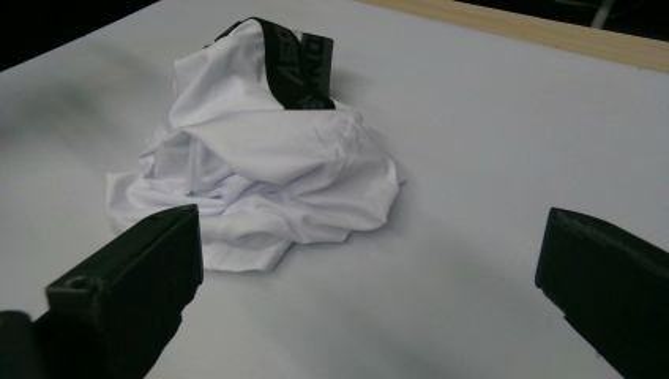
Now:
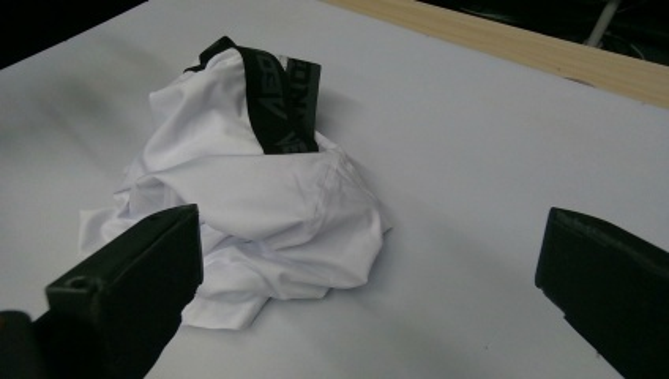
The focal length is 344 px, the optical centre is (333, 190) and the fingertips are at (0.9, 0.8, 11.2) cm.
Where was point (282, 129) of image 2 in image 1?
[299, 93]
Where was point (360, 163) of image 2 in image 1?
[374, 128]
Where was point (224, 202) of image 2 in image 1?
[250, 150]
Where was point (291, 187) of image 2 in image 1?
[311, 137]
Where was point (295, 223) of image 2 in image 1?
[318, 164]
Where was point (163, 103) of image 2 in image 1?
[187, 68]
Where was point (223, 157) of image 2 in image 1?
[246, 112]
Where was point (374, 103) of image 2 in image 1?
[384, 77]
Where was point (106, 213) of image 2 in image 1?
[132, 176]
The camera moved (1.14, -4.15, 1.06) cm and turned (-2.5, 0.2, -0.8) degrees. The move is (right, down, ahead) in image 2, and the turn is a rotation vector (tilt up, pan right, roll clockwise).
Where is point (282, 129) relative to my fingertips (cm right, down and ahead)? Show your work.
In image 1: (299, 93)
Lens distortion: small
Without the rotation = (299, 93) rotated by (2.5, -0.2, 0.8) degrees = (299, 76)
Disparity in y = 76 - 129 = -53 px
Pixels from centre = 76 - 190 = -114 px
Depth = (focal length * move down - pixels from centre * move ahead) / disparity = (344 * (-4.15) - (-114) * 1.06) / (-53) = (-1427.6 - (-120.84)) / (-53) = -1306.76 / (-53) = 24.7 cm
Right of the camera = (x - centre x) * depth / focal length = (282 - 333) * 24.7 / 344 = -3.7 cm
Down from the camera = (y - centre y) * depth / focal length = (129 - 190) * 24.7 / 344 = -4.4 cm
From the fingertips = (right, down, depth) - fingertips = (-3.7, -4.4, 24.7) - (0.9, 0.8, 11.2) = (-4.6, -5.2, 13.5) cm
Is that point where the fingertips would close? no
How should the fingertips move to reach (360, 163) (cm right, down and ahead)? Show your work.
In image 1: (374, 128)
Lens distortion: small
Without the rotation = (374, 128) rotated by (2.5, -0.2, 0.8) degrees = (374, 113)
Disparity in y = 113 - 163 = -50 px
Pixels from centre = 113 - 190 = -77 px
Depth = (focal length * move down - pixels from centre * move ahead) / disparity = (344 * (-4.15) - (-77) * 1.06) / (-50) = (-1427.6 - (-81.62)) / (-50) = -1345.98 / (-50) = 26.9 cm
Right of the camera = (x - centre x) * depth / focal length = (360 - 333) * 26.9 / 344 = 2.1 cm
Down from the camera = (y - centre y) * depth / focal length = (163 - 190) * 26.9 / 344 = -2.1 cm
From the fingertips = (right, down, depth) - fingertips = (2.1, -2.1, 26.9) - (0.9, 0.8, 11.2) = (1.2, -2.9, 15.7) cm
Is that point where the fingertips would close? no
